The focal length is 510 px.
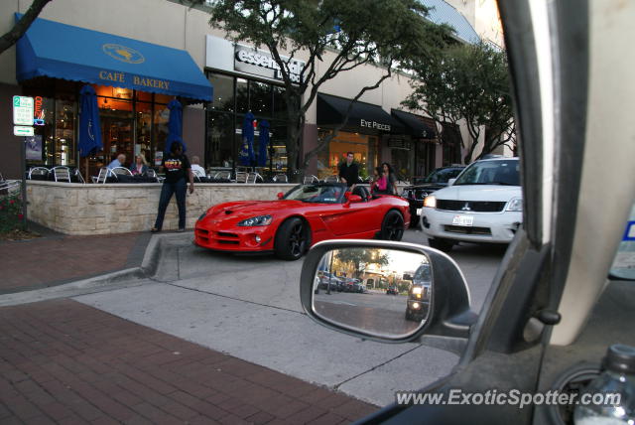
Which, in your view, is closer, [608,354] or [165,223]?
[608,354]

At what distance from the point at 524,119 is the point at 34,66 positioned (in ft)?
43.2

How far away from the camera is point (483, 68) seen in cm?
2134

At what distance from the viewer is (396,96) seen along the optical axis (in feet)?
83.2

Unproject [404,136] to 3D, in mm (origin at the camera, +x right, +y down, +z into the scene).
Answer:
(4449, -3890, 26172)

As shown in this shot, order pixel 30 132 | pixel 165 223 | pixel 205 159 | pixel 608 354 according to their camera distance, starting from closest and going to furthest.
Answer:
pixel 608 354, pixel 30 132, pixel 165 223, pixel 205 159

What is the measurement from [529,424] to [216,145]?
17.6m

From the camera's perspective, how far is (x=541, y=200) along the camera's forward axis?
113cm

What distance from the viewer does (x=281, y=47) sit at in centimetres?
1520

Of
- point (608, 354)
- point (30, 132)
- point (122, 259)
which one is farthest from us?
point (30, 132)

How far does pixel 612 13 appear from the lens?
0.95 metres

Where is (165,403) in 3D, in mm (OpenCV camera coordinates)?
(-971, 1218, 3256)

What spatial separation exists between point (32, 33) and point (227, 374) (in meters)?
12.2

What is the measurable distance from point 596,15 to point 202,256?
802cm

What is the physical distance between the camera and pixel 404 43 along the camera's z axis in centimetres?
1512

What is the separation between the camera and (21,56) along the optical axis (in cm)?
1254

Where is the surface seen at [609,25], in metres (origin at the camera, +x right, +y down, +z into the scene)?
(0.54, -0.35, 0.95)

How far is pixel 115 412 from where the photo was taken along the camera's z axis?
3.12 meters

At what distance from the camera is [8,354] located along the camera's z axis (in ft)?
13.4

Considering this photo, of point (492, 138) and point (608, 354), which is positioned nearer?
point (608, 354)

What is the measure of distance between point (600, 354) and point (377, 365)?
2925 mm

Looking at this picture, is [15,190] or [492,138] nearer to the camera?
[15,190]

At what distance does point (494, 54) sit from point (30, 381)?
72.5ft
